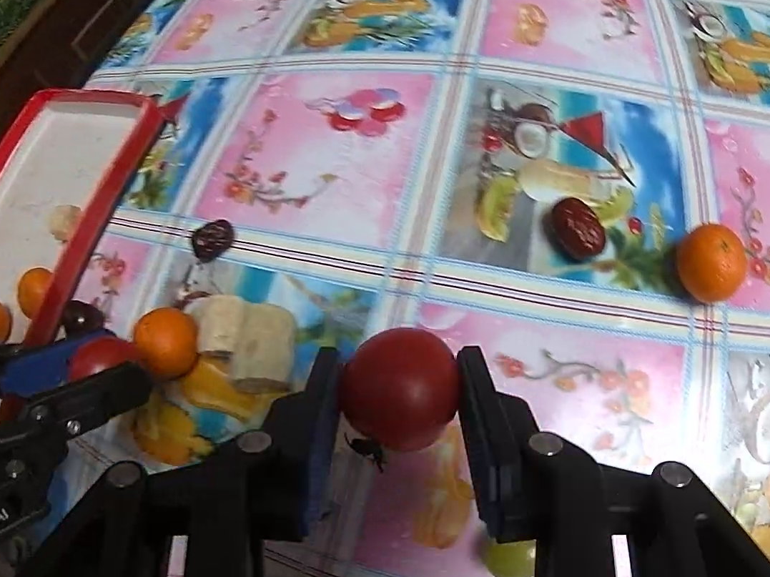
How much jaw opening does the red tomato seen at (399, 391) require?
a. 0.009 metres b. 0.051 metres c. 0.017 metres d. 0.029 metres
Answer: d
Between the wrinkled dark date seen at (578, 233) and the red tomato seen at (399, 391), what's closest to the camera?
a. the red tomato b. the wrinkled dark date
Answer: a
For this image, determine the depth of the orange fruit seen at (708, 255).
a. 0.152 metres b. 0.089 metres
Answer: a
